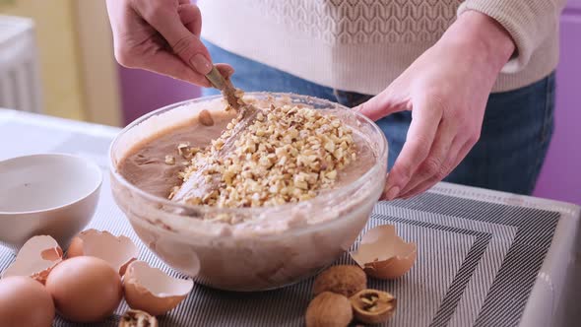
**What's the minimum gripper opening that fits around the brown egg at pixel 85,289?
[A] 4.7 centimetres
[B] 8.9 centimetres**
A

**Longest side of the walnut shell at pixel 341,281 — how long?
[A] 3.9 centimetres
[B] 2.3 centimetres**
A

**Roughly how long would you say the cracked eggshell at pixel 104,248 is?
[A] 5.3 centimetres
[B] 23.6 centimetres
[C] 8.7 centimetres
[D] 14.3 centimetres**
A

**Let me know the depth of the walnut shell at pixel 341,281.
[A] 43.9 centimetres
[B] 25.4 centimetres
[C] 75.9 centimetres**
C

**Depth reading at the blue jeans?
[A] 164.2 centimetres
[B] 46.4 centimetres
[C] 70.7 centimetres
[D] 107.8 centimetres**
D

